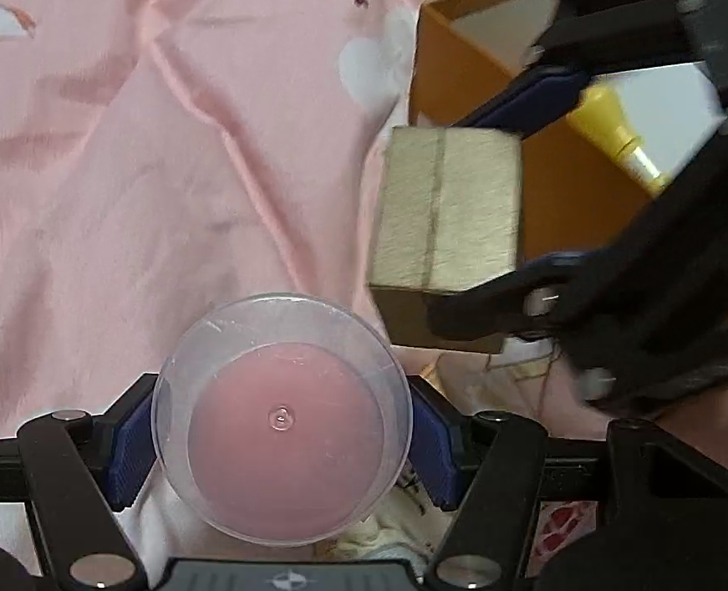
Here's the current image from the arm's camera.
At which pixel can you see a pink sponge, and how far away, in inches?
Can't see any pink sponge
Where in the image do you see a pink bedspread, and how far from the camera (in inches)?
(35, 101), 11.7 inches
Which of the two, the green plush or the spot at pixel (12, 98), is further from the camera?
Not in view
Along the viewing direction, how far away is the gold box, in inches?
7.2 inches
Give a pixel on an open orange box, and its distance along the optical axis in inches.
(470, 76), 11.3 inches
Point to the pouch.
Not in view
